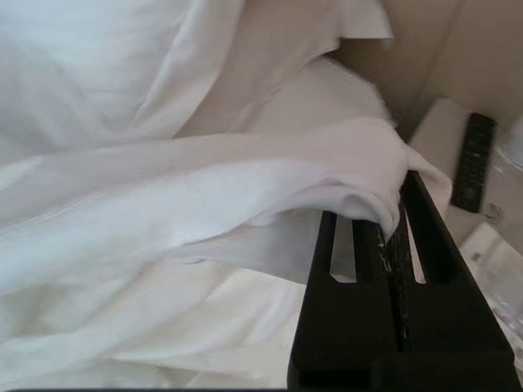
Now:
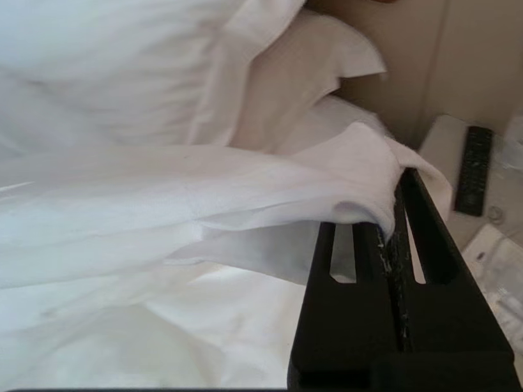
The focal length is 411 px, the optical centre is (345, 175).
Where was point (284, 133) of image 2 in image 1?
[272, 92]
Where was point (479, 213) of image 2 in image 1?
[476, 210]
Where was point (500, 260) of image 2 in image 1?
[495, 264]
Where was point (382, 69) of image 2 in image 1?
[387, 34]
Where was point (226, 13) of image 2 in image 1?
out of view
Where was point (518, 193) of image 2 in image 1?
[517, 192]
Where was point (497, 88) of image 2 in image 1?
[512, 74]
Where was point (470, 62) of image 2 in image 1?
[488, 41]
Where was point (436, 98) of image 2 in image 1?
[440, 77]
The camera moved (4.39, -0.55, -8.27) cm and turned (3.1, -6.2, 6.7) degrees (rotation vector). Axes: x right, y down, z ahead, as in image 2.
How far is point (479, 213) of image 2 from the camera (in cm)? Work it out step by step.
Same point in image 1: (476, 210)
Lens distortion: small
Corrected for the turn = (476, 210) rotated by (-3.1, 6.2, -6.7) degrees = (532, 215)
Disparity in x = 532 - 479 = 53 px
Pixels from centre = 532 - 345 = 187 px
Depth = (focal length * move right - pixels from centre * move ahead) / disparity = (411 * 4.39 - 187 * (-8.27)) / 53 = (1804.29 - (-1546.49)) / 53 = 3350.78 / 53 = 63.2 cm
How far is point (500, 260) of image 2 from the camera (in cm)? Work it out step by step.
Same point in image 1: (495, 264)
Lens distortion: small
Corrected for the turn = (495, 264) rotated by (-3.1, 6.2, -6.7) degrees = (561, 270)
Disparity in x = 561 - 500 = 61 px
Pixels from centre = 561 - 345 = 216 px
Depth = (focal length * move right - pixels from centre * move ahead) / disparity = (411 * 4.39 - 216 * (-8.27)) / 61 = (1804.29 - (-1786.32)) / 61 = 3590.61 / 61 = 58.9 cm
